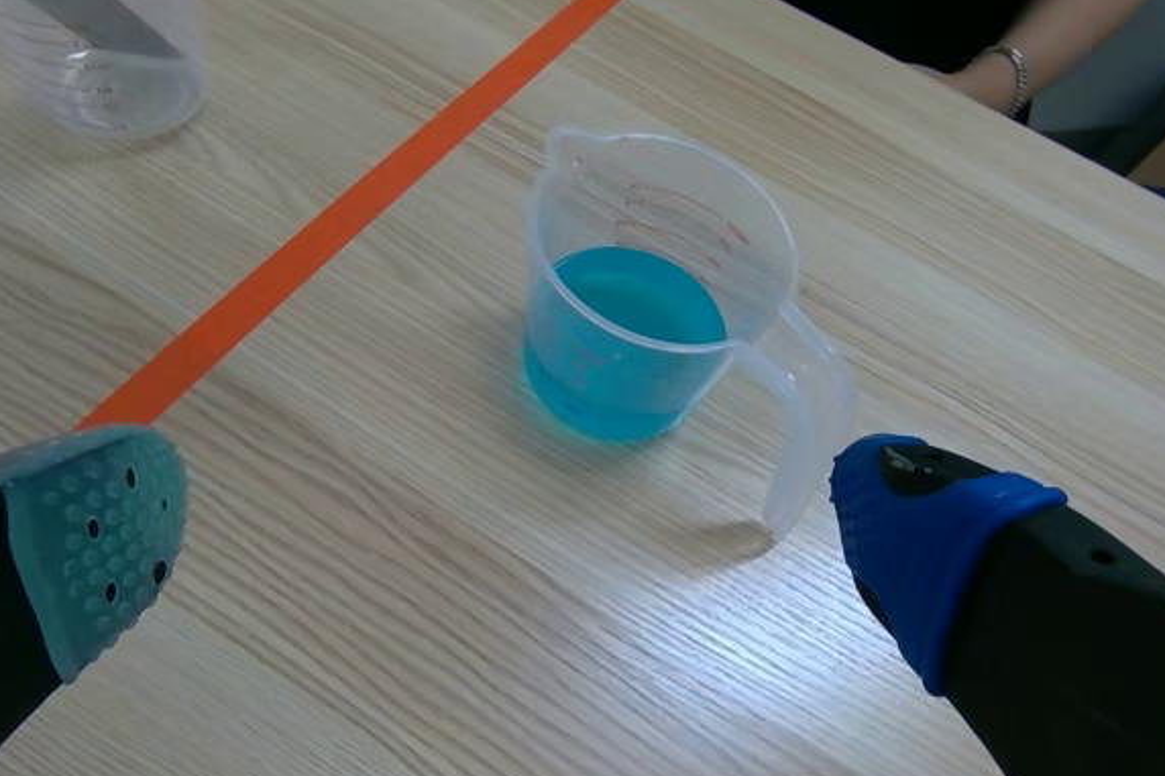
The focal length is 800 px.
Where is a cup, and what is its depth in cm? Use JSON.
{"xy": [662, 253], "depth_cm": 32.6}
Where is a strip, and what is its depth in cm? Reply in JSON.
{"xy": [225, 324], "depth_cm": 32.0}
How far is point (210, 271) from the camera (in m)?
0.331
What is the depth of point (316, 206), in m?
0.357
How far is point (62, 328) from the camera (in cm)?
30.7
